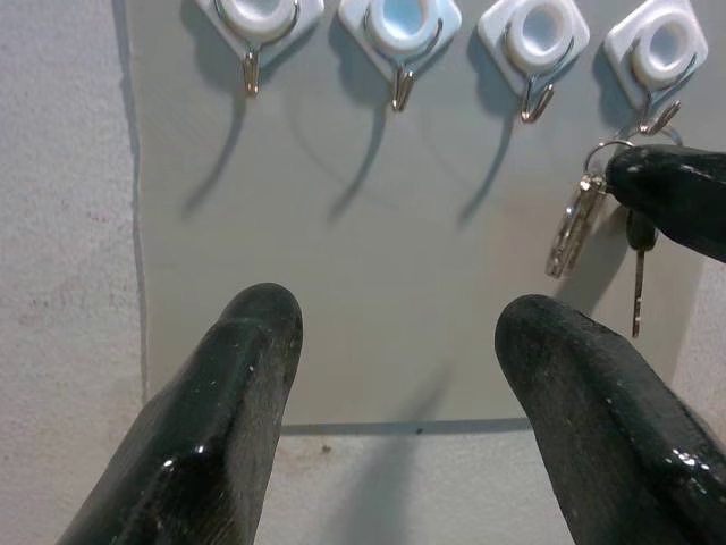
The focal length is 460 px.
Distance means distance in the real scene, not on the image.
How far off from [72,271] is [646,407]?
24.0 centimetres

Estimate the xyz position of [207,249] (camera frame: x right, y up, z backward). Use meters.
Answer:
(-0.077, 0.011, -0.224)

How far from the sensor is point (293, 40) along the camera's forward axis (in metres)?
0.20

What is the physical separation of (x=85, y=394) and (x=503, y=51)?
268mm

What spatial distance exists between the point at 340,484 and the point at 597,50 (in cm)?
27.1

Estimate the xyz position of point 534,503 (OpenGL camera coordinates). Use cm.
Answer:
(11.1, -15.3, -30.6)

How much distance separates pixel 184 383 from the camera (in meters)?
0.06

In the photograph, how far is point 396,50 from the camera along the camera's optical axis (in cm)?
20.6

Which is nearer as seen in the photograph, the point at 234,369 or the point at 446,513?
the point at 234,369

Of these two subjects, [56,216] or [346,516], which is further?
[346,516]

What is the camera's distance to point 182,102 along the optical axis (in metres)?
0.20

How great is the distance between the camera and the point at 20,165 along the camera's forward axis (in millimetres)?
206

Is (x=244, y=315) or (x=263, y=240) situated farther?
(x=263, y=240)

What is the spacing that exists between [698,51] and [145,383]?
0.32 meters

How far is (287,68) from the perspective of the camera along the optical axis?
206mm

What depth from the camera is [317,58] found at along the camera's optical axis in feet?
0.68

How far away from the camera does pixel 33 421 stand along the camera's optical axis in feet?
0.79

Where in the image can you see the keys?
(567,223)
